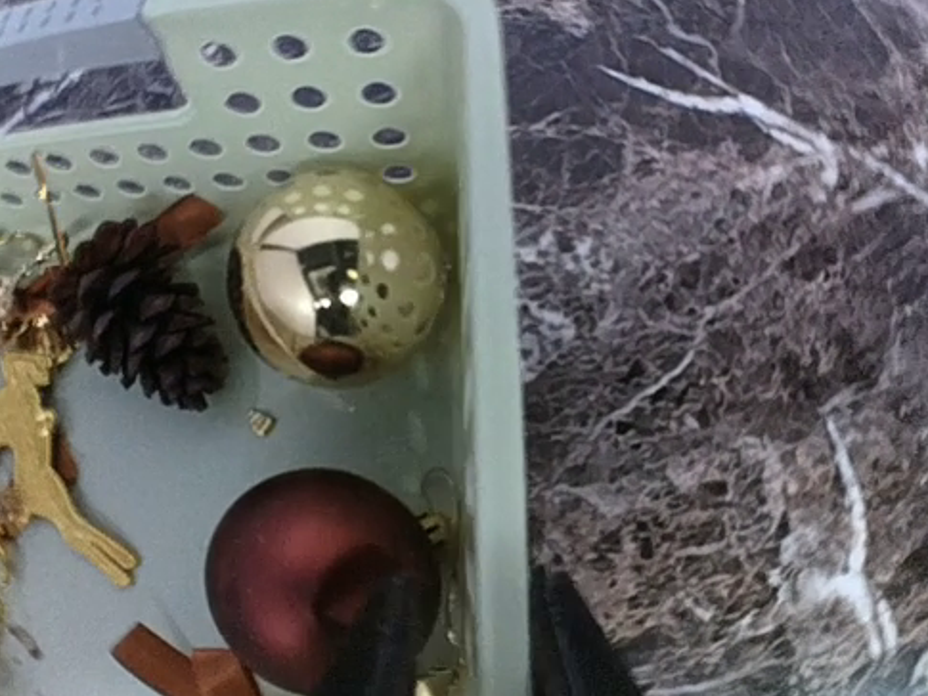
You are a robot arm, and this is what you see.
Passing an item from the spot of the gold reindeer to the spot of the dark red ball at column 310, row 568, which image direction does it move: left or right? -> Right.
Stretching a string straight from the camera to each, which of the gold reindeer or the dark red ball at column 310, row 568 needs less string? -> The dark red ball.
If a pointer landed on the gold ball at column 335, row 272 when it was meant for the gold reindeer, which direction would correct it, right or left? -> Left.
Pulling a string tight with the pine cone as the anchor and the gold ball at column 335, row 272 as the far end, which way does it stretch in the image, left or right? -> Right.
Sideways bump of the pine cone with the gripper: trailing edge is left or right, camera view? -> Right.
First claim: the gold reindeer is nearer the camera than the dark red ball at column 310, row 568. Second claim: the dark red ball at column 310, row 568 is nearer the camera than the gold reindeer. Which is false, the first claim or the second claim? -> The first claim.
